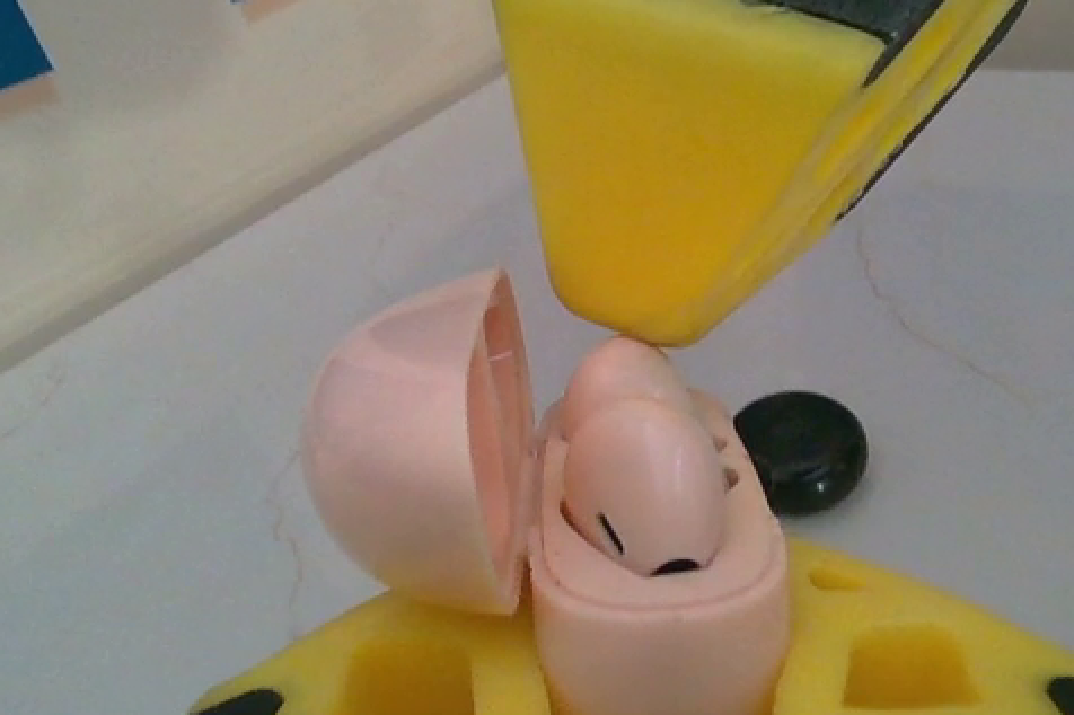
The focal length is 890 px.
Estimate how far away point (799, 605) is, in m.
0.073
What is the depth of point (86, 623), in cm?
30.8
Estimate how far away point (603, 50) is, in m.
0.074
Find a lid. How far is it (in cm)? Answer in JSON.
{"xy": [420, 407], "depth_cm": 6.4}
